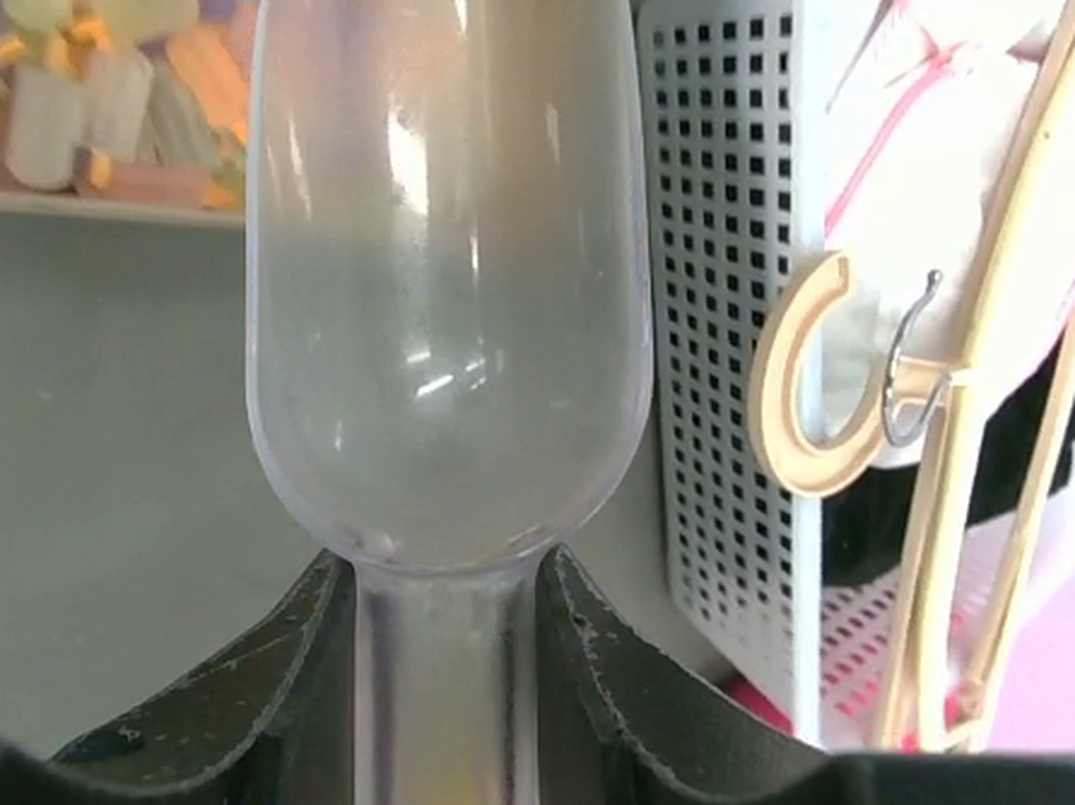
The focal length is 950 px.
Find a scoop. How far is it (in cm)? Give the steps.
Pixel: (447, 256)
Edge pixels: (254, 428), (642, 424)
Size in pixels = √((642 − 254)² + (428 − 424)²) = 388 px
Actual size ≈ 5.6 cm
Distance from the camera = focal length × actual size ÷ size in pixels = 950 × 5.6 ÷ 388 = 13.7 cm
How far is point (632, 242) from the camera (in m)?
0.142
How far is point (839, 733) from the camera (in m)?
0.389
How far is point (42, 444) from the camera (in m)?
0.264
